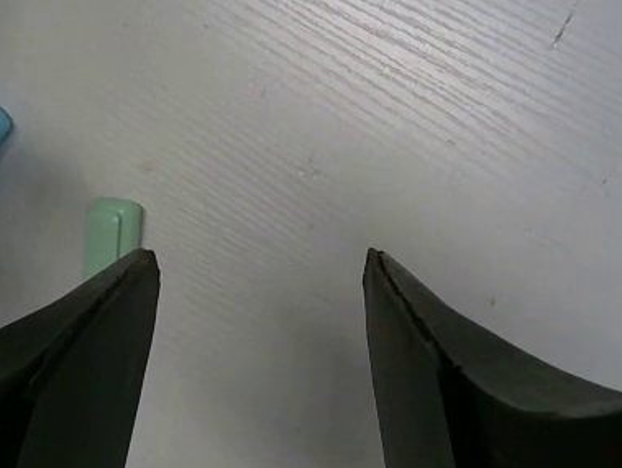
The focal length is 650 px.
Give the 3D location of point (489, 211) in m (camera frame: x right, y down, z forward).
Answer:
(0.073, -0.010, 0.267)

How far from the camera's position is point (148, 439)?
0.30 metres

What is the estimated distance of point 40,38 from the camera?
28.1 cm

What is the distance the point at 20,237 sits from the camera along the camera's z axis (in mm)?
295

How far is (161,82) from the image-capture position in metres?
0.28

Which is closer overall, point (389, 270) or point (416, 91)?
point (389, 270)

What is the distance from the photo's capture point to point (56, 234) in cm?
29.3

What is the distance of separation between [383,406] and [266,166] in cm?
16.6

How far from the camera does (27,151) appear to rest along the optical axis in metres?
0.29

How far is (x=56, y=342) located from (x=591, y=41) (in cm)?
23.8

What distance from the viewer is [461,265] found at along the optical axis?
0.27m

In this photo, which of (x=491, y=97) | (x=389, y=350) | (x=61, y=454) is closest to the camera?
(x=61, y=454)

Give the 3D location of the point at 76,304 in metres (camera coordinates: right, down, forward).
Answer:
(-0.039, 0.012, 0.106)

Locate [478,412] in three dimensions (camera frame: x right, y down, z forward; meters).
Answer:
(0.017, 0.018, 0.067)

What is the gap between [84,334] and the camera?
9.5 cm

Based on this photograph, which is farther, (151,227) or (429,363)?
(151,227)

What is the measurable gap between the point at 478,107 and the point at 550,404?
0.21 meters

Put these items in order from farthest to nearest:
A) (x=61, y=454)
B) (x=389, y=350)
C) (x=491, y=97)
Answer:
(x=491, y=97) → (x=389, y=350) → (x=61, y=454)

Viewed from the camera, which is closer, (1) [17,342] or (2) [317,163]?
(1) [17,342]

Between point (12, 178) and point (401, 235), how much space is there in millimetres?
180

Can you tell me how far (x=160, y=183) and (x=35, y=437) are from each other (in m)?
0.21

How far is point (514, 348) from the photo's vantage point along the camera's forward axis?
9.2cm

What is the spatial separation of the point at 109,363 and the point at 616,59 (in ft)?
0.76
